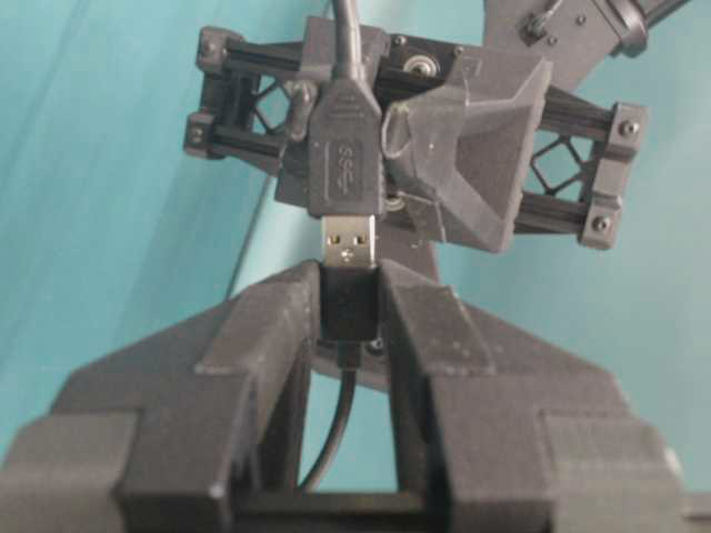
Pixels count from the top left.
1. Taking the spot at column 44, row 495 as the closer one, how much farther is the spot at column 36, row 32, in centimetres?
24.5 cm
2. Taking the spot at column 336, row 498 as the closer one, how much farther is the spot at column 639, row 331, in centimetres?
53.4 cm
3. what depth is the spot at column 647, row 239 at
I need it in centimetres.
61.1 cm
4. camera to the spot at column 592, row 288 distance pls
I need it in centimetres.
63.2 cm
